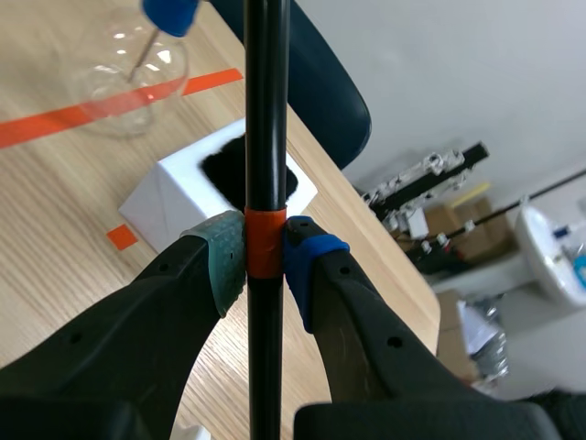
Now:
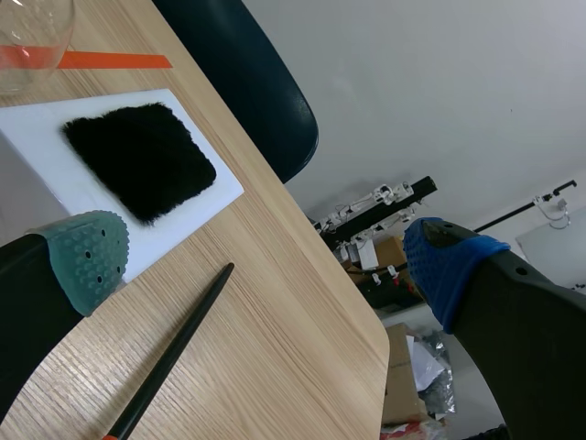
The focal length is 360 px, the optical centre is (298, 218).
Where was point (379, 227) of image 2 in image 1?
[429, 195]
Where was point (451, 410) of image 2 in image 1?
[504, 371]
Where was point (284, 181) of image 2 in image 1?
[342, 169]
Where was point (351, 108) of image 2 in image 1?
[398, 79]
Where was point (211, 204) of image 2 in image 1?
[297, 206]
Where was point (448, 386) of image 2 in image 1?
[500, 349]
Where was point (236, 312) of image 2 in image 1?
hidden
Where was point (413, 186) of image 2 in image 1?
[464, 153]
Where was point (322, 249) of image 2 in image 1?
[378, 228]
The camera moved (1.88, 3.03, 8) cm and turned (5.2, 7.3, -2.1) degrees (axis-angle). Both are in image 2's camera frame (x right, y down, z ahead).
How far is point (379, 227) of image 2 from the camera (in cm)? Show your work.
In image 1: (429, 195)
Lens distortion: small
Without the rotation = (429, 195) rotated by (-5.2, -7.3, 2.1) degrees = (379, 232)
Disparity in y = 232 − 227 = 5 px, too small to triangulate
Depth ≈ 210.6 cm
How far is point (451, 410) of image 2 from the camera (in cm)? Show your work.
In image 1: (504, 371)
Lens distortion: small
Without the rotation = (504, 371) rotated by (-5.2, -7.3, 2.1) degrees = (448, 407)
Disparity in x = 448 − 451 = -3 px, too small to triangulate
Depth ≈ 203.5 cm
